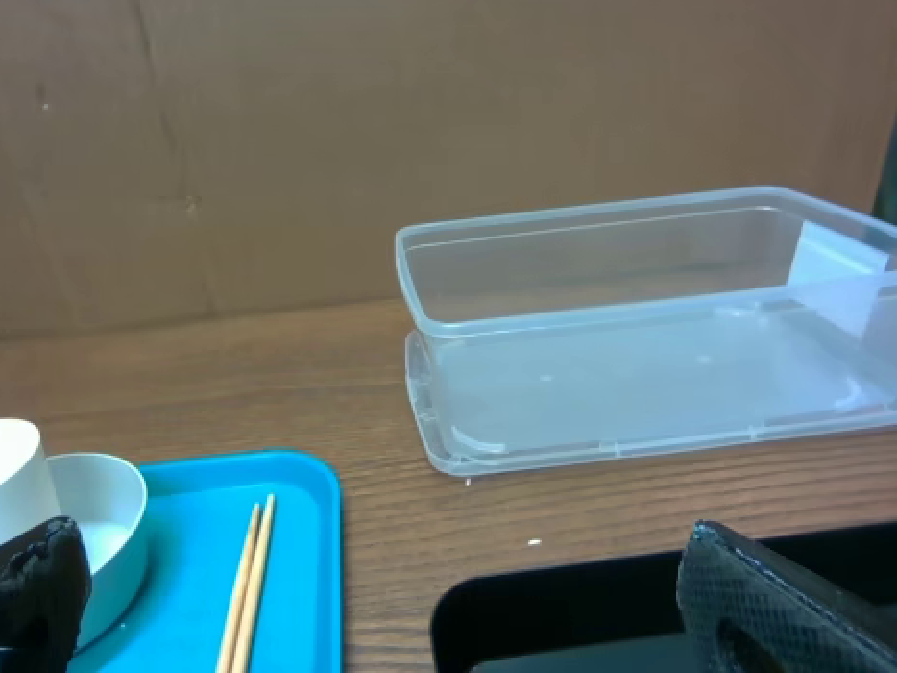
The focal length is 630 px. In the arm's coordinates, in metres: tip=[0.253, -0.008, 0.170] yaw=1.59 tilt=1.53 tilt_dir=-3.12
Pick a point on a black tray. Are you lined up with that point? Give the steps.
Black tray: at (584, 616)
Going straight down, the gripper lands: below the image
Offset right in the image ≈ 0.070 m
Offset up in the image ≈ 0.113 m
Image right, in the arm's axes = (cos(yaw), sin(yaw)) = (cos(1.59), sin(1.59)) = (-0.019, 1.000)
Image up, in the arm's axes = (-sin(yaw), cos(yaw)) = (-1.000, -0.019)
Move = offset right × image right + offset up × image up = 0.070 × (-0.019, 1.000) + 0.113 × (-1.000, -0.019) = (-0.114, 0.068) m
New position = tip + move = (0.253, -0.008) + (-0.114, 0.068) = (0.139, 0.060) m
Distance to move = √((-0.114)² + 0.068²) = 0.133 m
Lined up (within 0.02 m)? 0.133 ≥ 0.02, so no
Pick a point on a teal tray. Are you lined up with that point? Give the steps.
Teal tray: at (204, 491)
Going straight down, the gripper lands: below the image
Offset right in the image ≈ -0.134 m
Offset up in the image ≈ 0.236 m
Image right, in the arm's axes = (cos(yaw), sin(yaw)) = (cos(1.59), sin(1.59)) = (-0.019, 1.000)
Image up, in the arm's axes = (-sin(yaw), cos(yaw)) = (-1.000, -0.019)
Move = offset right × image right + offset up × image up = -0.134 × (-0.019, 1.000) + 0.236 × (-1.000, -0.019) = (-0.233, -0.138) m
New position = tip + move = (0.253, -0.008) + (-0.233, -0.138) = (0.020, -0.146) m
Distance to move = √((-0.233)² + (-0.138)²) = 0.271 m
Lined up (within 0.02 m)? 0.271 ≥ 0.02, so no
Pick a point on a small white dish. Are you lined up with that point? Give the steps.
Small white dish: at (98, 479)
Going straight down, the gripper lands: below the image
Offset right in the image ≈ -0.180 m
Offset up in the image ≈ 0.208 m
Image right, in the arm's axes = (cos(yaw), sin(yaw)) = (cos(1.59), sin(1.59)) = (-0.019, 1.000)
Image up, in the arm's axes = (-sin(yaw), cos(yaw)) = (-1.000, -0.019)
Move = offset right × image right + offset up × image up = -0.180 × (-0.019, 1.000) + 0.208 × (-1.000, -0.019) = (-0.205, -0.184) m
New position = tip + move = (0.253, -0.008) + (-0.205, -0.184) = (0.048, -0.192) m
Distance to move = √((-0.205)² + (-0.184)²) = 0.275 m
Lined up (within 0.02 m)? 0.275 ≥ 0.02, so no
